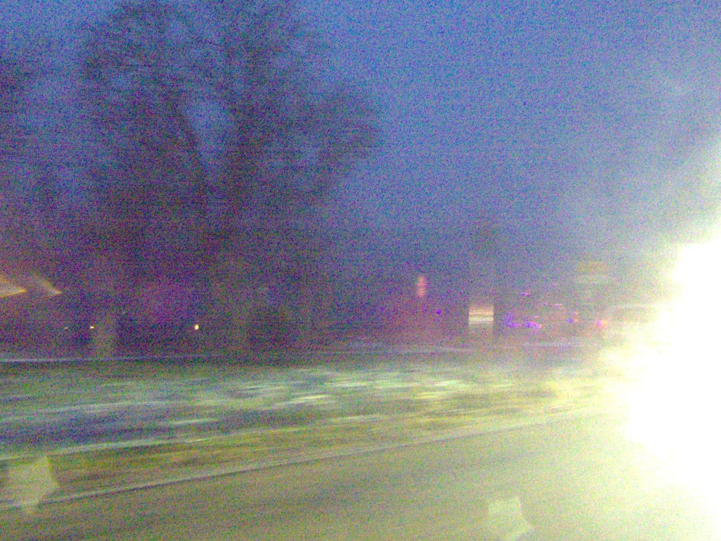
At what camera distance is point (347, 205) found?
21.2 metres

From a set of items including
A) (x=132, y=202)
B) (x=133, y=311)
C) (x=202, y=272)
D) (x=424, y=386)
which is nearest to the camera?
(x=424, y=386)

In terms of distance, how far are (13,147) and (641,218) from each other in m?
14.5

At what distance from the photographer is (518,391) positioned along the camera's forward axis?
8462mm

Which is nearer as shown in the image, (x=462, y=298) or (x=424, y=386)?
(x=424, y=386)

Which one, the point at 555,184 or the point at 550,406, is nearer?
the point at 550,406

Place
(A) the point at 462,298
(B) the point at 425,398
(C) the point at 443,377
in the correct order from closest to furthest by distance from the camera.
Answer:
(B) the point at 425,398 < (C) the point at 443,377 < (A) the point at 462,298

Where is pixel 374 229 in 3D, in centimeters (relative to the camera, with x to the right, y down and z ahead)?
(48, -138, 2044)

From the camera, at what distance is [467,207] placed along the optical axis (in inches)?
330

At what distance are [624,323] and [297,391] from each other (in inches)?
610

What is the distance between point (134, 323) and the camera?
2521 cm

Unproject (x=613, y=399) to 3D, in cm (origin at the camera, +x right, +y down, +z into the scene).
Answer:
(376, 186, 867)

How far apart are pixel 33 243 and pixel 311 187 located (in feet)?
49.6

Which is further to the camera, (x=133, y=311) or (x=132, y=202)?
(x=133, y=311)

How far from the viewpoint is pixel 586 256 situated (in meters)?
15.4

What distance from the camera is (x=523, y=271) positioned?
1590cm

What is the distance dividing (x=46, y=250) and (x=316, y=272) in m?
13.4

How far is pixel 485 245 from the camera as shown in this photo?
857 centimetres

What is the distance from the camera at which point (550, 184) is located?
1564cm

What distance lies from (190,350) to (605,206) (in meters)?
12.8

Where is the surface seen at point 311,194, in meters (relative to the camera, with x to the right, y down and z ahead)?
(-1.62, -2.37, 18.46)

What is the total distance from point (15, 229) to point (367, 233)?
16619 mm

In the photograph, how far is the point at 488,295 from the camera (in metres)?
33.6
